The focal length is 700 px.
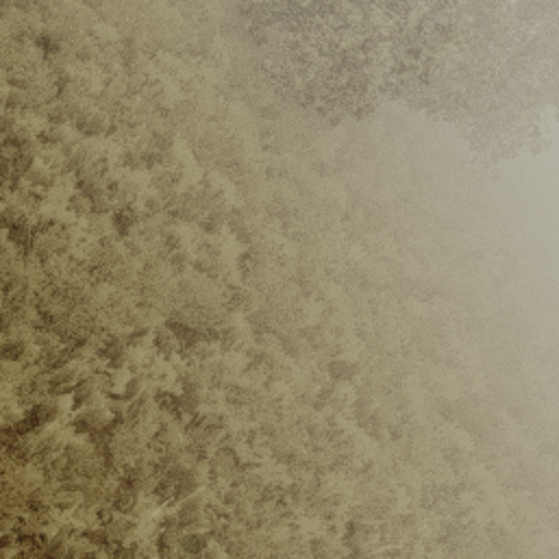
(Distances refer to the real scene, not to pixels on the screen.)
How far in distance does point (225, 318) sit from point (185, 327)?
0.63m

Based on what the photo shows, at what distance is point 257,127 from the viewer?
32.7ft

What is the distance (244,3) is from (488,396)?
792 centimetres

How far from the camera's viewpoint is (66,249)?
20.1ft

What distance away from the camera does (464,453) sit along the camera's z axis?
1016cm

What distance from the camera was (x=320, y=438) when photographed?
7783 mm

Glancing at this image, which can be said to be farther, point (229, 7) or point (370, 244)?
point (229, 7)

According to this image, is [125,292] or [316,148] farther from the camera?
[316,148]

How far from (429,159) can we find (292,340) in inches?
392

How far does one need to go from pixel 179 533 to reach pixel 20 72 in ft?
15.1

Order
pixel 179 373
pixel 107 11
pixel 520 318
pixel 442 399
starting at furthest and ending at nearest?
1. pixel 520 318
2. pixel 442 399
3. pixel 107 11
4. pixel 179 373

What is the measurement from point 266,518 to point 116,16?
20.1 feet

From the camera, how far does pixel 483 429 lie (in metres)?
10.7

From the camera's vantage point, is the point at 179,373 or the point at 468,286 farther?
the point at 468,286

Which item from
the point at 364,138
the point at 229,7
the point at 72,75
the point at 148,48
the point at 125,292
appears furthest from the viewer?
the point at 364,138

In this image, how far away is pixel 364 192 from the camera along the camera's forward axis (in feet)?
39.4

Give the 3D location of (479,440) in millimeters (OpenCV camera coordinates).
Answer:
(2956, 2297, 10968)

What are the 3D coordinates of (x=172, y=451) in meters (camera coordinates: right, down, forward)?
(-0.85, 1.31, 5.70)

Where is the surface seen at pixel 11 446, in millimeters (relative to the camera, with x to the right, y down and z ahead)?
(-1922, 1160, 5102)

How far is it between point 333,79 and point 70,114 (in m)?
5.12

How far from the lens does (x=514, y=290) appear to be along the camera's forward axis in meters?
17.1

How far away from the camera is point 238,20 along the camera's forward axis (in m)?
12.7

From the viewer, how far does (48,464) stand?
5.06 m
